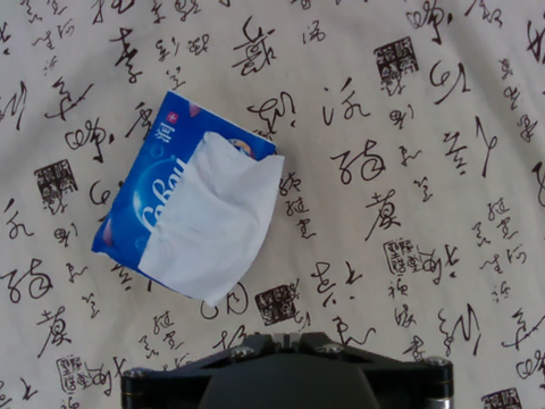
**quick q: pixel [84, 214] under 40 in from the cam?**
Yep

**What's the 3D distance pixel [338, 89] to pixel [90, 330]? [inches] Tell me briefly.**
About 11.8 in, straight-line.

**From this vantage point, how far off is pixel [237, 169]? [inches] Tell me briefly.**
Somewhere near 15.1 in.

